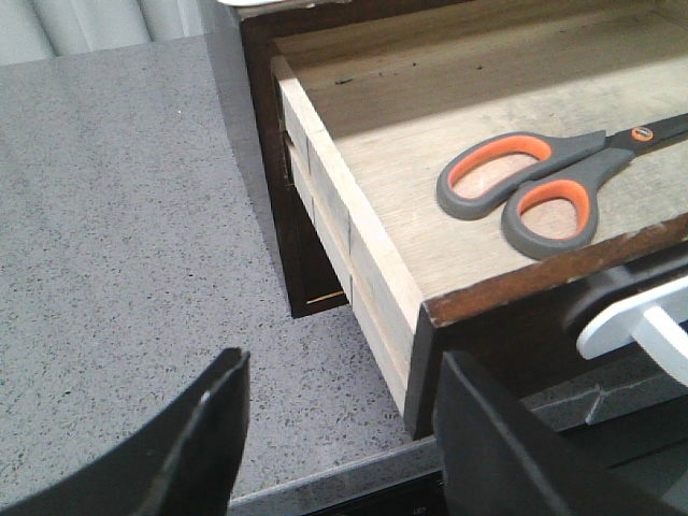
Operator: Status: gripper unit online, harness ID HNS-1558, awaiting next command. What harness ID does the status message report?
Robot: The harness ID reported is HNS-1558.
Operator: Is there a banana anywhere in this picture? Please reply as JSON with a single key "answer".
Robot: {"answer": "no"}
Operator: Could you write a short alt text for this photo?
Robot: A robot gripper hovers near an open wooden drawer holding a pair of grey and orange scissors.
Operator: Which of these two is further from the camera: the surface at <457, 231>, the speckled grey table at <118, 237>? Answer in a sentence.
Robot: Measured from the camera, the farther of the surface at <457, 231> and the speckled grey table at <118, 237> is the speckled grey table at <118, 237>.
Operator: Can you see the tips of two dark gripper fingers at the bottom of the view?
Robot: Yes, two dark fingers.
